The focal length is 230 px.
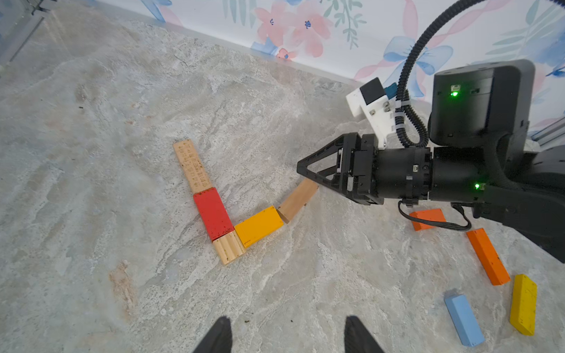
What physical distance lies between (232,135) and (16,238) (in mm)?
259

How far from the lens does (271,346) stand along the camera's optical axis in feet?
0.842

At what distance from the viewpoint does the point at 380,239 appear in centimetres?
36.0

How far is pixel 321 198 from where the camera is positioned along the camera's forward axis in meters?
0.364

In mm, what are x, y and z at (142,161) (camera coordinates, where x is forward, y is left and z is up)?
(313, 181, 17)

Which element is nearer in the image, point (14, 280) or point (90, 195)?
point (14, 280)

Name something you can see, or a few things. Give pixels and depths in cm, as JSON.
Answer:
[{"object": "yellow block", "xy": [258, 225], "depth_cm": 30.2}, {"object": "plain natural block", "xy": [298, 200], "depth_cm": 33.6}, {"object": "long natural bar", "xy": [193, 165], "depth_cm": 31.4}, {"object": "red block", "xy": [213, 214], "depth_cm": 29.2}, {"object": "ridged natural square", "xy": [229, 247], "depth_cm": 28.0}]

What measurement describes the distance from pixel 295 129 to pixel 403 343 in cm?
33.8

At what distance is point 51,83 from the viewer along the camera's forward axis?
0.329m

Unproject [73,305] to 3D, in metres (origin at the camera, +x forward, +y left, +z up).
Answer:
(0.230, 0.205, -0.119)

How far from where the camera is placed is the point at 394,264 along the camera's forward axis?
0.347 meters

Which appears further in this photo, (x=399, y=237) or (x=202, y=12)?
(x=202, y=12)

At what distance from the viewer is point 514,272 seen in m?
0.408

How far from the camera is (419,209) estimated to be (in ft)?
1.347

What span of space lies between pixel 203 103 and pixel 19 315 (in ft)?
1.004

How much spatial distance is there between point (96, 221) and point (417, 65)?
2.060 ft

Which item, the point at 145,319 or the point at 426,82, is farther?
the point at 426,82

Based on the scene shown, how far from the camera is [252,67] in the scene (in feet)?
1.474
